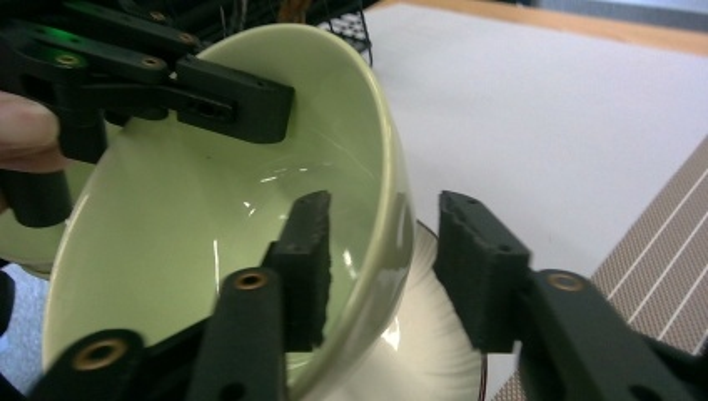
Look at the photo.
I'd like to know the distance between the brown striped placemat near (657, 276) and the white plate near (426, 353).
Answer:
around 135 mm
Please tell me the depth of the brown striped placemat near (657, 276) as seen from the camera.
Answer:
around 196 mm
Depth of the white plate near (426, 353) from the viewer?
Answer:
around 181 mm
